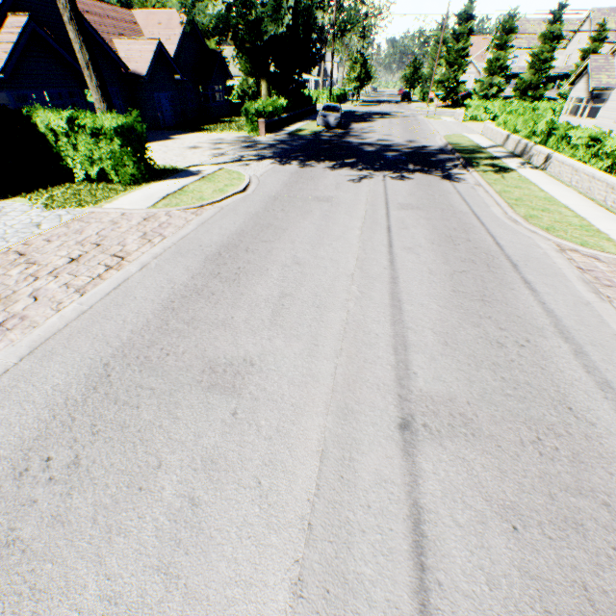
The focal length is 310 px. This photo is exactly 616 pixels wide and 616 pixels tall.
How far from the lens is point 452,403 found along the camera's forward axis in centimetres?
392

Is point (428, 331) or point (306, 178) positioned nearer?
point (428, 331)

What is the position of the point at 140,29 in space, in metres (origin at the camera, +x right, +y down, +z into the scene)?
(-14.37, -23.85, 26.36)

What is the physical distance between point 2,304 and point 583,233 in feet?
43.2

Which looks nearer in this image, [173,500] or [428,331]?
[173,500]

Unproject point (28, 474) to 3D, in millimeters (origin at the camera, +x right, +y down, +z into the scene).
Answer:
(-2817, 1683, 3104)

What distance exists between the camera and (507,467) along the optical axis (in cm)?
328

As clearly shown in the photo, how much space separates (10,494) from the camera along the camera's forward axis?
2.96 m

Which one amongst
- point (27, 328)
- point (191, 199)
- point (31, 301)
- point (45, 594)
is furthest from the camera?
point (191, 199)

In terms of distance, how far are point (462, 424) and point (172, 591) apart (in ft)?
10.7

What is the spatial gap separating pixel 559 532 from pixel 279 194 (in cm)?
1059

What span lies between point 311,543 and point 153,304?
4444mm

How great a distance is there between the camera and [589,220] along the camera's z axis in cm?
910

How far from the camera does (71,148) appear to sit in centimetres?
1058

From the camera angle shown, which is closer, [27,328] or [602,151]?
[27,328]

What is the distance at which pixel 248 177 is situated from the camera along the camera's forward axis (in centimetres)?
1223

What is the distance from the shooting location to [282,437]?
3500 millimetres

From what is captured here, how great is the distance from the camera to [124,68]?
20938 millimetres

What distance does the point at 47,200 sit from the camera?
384 inches

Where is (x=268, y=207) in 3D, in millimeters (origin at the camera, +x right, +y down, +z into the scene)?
(-1257, -3166, 9695)

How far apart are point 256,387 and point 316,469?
1300 millimetres

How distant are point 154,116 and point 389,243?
24327 mm

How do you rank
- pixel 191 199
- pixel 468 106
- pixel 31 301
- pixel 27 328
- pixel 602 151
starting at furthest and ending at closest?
1. pixel 468 106
2. pixel 602 151
3. pixel 191 199
4. pixel 31 301
5. pixel 27 328
